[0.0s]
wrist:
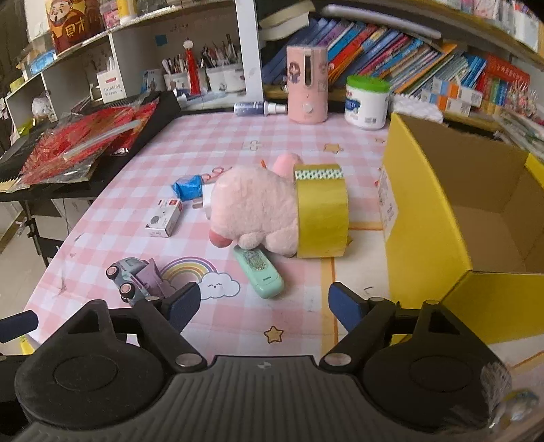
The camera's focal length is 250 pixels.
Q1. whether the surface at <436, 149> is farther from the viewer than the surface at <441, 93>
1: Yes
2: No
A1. 2

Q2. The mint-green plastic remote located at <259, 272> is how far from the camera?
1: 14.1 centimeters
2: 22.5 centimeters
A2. 2

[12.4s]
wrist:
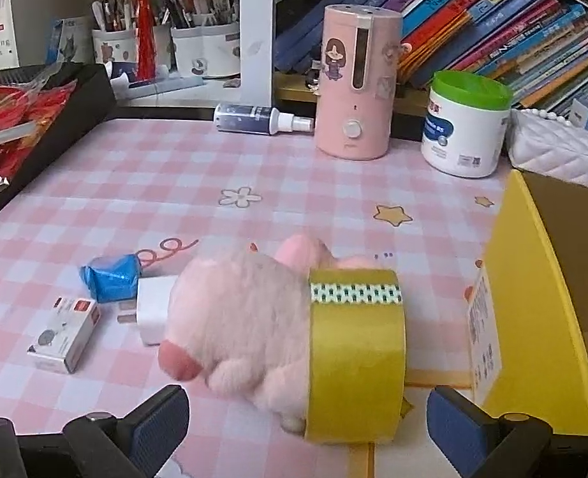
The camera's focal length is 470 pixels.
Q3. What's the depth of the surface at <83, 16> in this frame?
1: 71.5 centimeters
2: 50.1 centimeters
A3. 1

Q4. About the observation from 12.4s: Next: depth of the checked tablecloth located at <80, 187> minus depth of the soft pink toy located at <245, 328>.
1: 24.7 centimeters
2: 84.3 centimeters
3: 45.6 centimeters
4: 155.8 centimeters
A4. 1

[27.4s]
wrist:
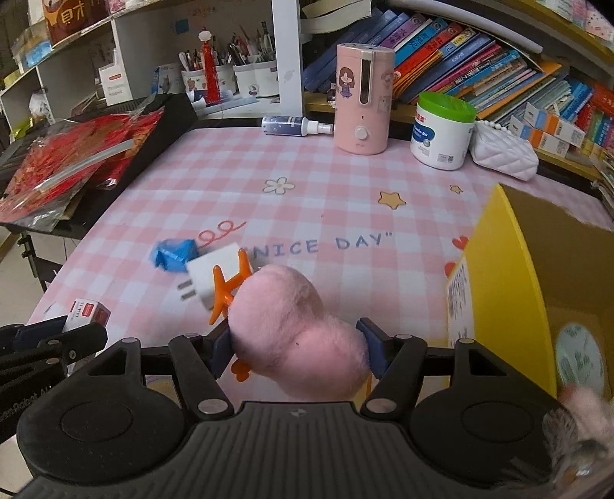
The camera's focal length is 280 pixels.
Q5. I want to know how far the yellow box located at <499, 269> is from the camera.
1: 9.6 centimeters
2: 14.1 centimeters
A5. 2

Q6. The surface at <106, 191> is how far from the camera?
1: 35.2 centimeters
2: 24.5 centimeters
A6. 1

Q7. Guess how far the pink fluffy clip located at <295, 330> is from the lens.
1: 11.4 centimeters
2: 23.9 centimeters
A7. 1

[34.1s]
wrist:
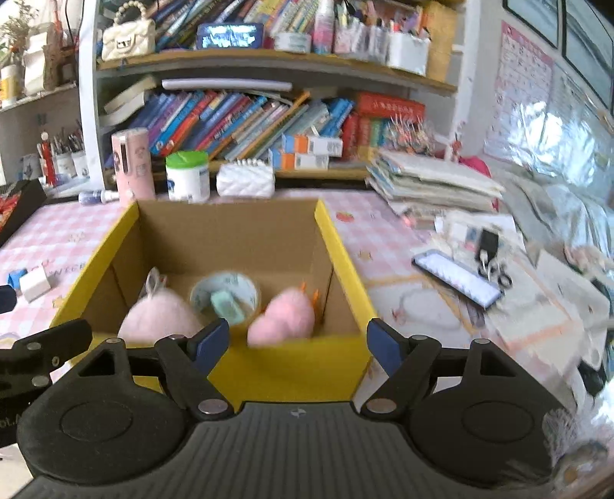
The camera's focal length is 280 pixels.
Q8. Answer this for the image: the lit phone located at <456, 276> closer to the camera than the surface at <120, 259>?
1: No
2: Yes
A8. 1

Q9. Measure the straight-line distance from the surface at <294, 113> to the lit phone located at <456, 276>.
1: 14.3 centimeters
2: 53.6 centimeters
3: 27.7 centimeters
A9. 2

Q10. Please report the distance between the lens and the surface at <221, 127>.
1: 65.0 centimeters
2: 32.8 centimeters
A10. 1

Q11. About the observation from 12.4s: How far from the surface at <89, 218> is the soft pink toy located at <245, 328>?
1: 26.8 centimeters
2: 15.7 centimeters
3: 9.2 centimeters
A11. 1

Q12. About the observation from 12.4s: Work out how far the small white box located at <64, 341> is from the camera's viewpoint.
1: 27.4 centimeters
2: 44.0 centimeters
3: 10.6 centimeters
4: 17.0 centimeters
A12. 1

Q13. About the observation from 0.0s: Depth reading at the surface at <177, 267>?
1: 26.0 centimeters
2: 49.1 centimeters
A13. 1

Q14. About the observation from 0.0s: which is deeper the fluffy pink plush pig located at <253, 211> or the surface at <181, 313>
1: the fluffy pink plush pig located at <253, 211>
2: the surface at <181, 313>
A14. 1

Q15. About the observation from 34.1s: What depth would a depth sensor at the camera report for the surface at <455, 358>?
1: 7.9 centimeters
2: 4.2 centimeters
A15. 1

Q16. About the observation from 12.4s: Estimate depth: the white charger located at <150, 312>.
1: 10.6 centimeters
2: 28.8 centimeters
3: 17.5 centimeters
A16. 2

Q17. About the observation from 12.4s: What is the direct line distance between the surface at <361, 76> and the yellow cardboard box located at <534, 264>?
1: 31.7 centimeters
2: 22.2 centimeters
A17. 1

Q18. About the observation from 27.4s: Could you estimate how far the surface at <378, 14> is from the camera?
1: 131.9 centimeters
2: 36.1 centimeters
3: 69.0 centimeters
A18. 2

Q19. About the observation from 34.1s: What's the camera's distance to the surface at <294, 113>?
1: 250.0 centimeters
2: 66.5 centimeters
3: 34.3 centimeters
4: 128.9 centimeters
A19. 2

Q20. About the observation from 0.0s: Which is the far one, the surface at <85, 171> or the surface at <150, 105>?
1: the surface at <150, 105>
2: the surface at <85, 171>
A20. 1

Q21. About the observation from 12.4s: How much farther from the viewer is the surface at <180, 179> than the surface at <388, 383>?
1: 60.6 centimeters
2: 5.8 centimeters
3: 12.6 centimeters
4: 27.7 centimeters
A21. 4

